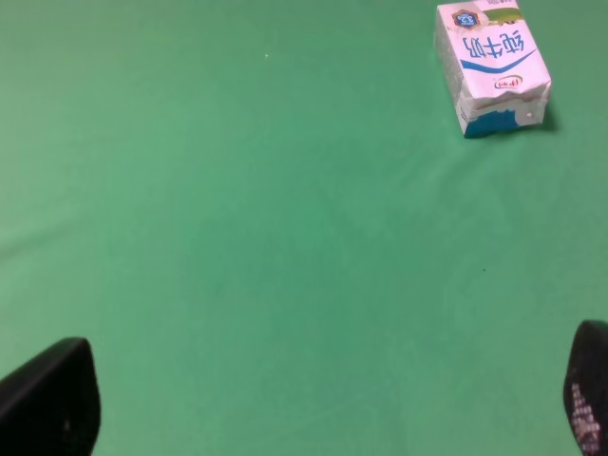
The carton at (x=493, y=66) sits 43 cm from the camera.
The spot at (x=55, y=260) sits 40 cm from the camera.
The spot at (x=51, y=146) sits 45 cm from the camera.
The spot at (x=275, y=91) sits 48 cm from the camera.
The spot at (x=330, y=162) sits 44 cm from the camera.
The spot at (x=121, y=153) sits 45 cm from the camera.
